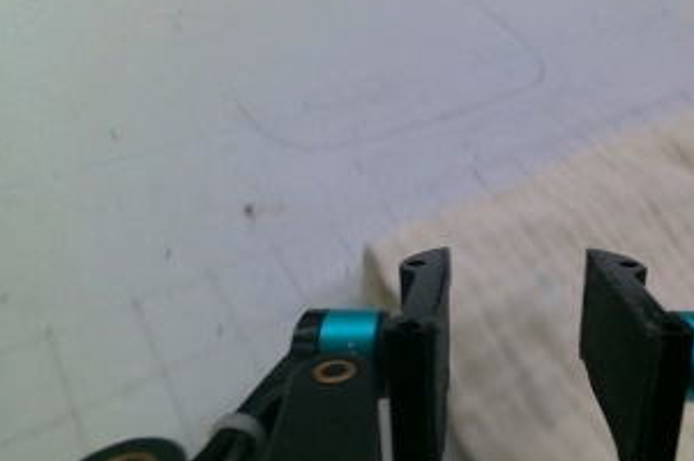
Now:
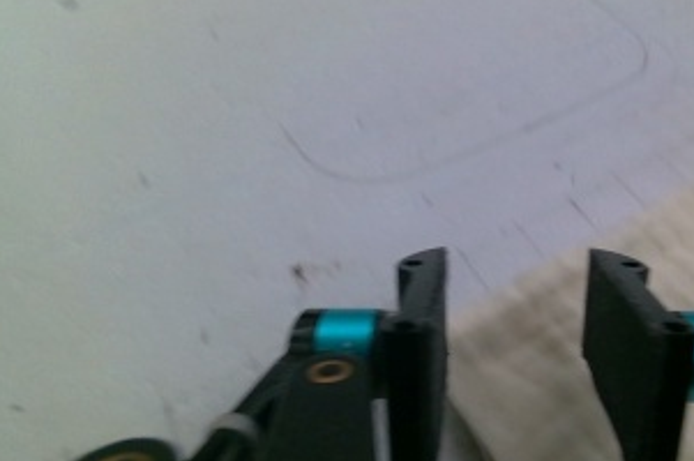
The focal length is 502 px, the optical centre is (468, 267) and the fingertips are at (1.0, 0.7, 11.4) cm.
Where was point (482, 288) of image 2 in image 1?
[398, 229]
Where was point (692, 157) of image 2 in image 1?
[571, 145]
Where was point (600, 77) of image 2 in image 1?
[504, 83]
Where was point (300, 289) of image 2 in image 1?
[250, 224]
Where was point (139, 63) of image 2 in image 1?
[110, 43]
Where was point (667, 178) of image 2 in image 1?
[550, 158]
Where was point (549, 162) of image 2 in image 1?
[458, 142]
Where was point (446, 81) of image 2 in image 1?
[377, 77]
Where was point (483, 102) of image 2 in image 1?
[407, 95]
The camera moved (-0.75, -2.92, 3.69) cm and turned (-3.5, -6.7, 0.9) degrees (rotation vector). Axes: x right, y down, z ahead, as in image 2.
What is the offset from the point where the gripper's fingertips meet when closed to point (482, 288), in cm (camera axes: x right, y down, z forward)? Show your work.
In image 1: (398, 229)
Lens distortion: small
Corrected for the turn = (398, 229) rotated by (3.5, 6.7, -0.9) degrees = (456, 199)
Disparity in y = 199 − 288 = -89 px
Pixels from centre = 199 − 267 = -68 px
Depth = (focal length × move down − pixels from centre × move ahead) ÷ disparity = (502 × (-2.92) − (-68) × 3.69) ÷ (-89) = (-1465.84 − (-250.92)) ÷ (-89) = -1214.92 ÷ (-89) = 13.7 cm
Right of the camera = (x − centre x) × depth ÷ focal length = (482 − 468) × 13.7 ÷ 502 = 0.4 cm
Down from the camera = (y − centre y) × depth ÷ focal length = (288 − 267) × 13.7 ÷ 502 = 0.6 cm
From the fingertips = (right, down, depth) − fingertips = (0.4, 0.6, 13.7) − (1.0, 0.7, 11.4) = (-0.6, -0.1, 2.3) cm
Between the fingers? no
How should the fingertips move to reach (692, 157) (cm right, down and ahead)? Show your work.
In image 1: (571, 145)
Lens distortion: small
Corrected for the turn = (571, 145) rotated by (3.5, 6.7, -0.9) degrees = (634, 105)
Disparity in x = 634 − 692 = -58 px
Pixels from centre = 634 − 468 = 166 px
Depth = (focal length × move right − pixels from centre × move ahead) ÷ disparity = (502 × (-0.75) − 166 × 3.69) ÷ (-58) = (-376.5 − 612.54) ÷ (-58) = -989.04 ÷ (-58) = 17.1 cm
Right of the camera = (x − centre x) × depth ÷ focal length = (692 − 468) × 17.1 ÷ 502 = 7.6 cm
Down from the camera = (y − centre y) × depth ÷ focal length = (157 − 267) × 17.1 ÷ 502 = -3.7 cm
From the fingertips = (right, down, depth) − fingertips = (7.6, -3.7, 17.1) − (1.0, 0.7, 11.4) = (6.6, -4.4, 5.7) cm
Between the fingers? no
